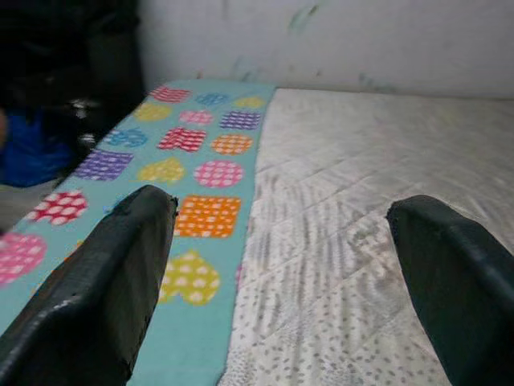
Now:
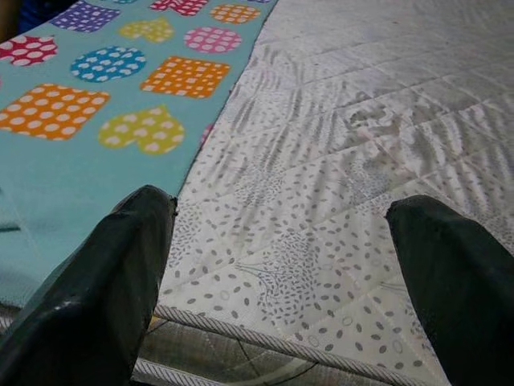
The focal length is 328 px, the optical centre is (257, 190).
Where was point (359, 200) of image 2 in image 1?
[381, 322]
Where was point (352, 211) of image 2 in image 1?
[378, 334]
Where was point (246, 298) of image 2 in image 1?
out of view
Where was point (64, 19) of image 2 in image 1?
[87, 170]
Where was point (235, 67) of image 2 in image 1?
[245, 199]
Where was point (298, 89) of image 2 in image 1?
[302, 215]
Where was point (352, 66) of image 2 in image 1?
[341, 184]
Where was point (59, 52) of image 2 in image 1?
[90, 205]
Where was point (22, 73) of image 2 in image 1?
[61, 232]
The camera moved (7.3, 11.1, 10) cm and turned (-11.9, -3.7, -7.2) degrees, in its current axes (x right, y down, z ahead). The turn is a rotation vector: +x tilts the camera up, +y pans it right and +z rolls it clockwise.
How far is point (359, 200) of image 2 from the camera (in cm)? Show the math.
In image 1: (381, 322)
Lens distortion: small
Corrected for the turn = (381, 322) rotated by (11.9, 3.7, 7.2) degrees = (384, 265)
Parallax in y = 265 − 200 = 65 px
Pixels from centre = 265 − 190 = 75 px
Depth = (focal length × move down − pixels from centre × move ahead) ÷ parallax = (328 × 11.1 − 75 × 10) ÷ 65 = (3640.8 − 750) ÷ 65 = 2890.8 ÷ 65 = 44.5 cm
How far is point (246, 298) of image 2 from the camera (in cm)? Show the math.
In image 1: out of view, so can't triangulate
Depth ≈ 33.6 cm
